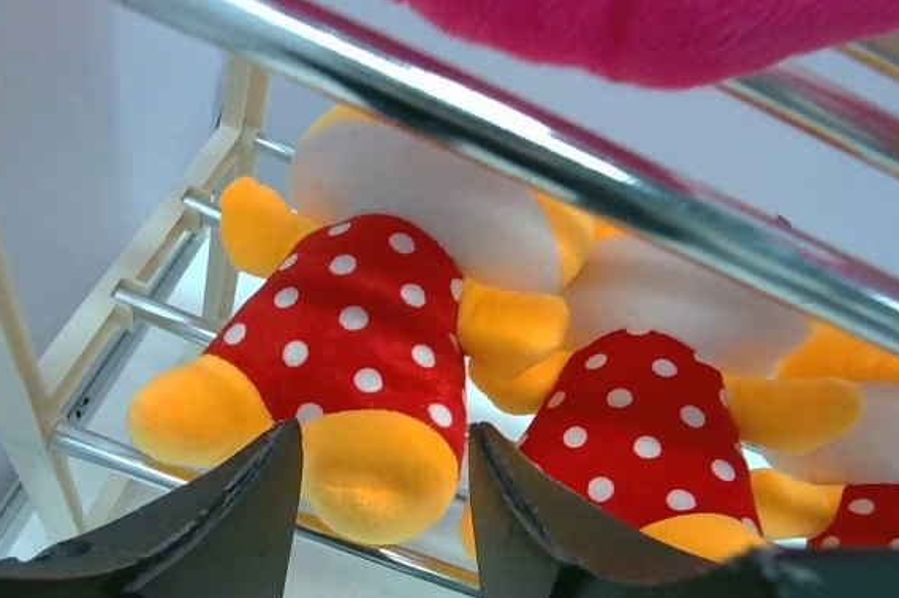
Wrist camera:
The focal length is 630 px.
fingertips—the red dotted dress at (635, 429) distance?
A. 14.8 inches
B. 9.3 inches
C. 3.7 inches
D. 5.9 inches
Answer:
C. 3.7 inches
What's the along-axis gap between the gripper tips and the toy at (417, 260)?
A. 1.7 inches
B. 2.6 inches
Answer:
B. 2.6 inches
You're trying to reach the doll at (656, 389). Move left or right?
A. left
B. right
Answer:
B. right
